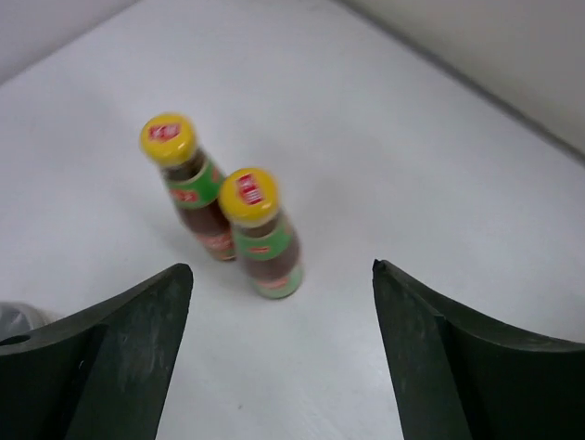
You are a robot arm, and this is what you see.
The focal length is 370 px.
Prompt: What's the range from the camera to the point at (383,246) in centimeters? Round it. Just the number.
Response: 38

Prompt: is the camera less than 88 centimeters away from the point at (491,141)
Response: Yes

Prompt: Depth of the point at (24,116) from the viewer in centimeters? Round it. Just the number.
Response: 47

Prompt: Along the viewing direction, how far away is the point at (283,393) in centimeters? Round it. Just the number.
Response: 33

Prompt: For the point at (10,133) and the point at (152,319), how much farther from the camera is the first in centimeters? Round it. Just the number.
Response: 35

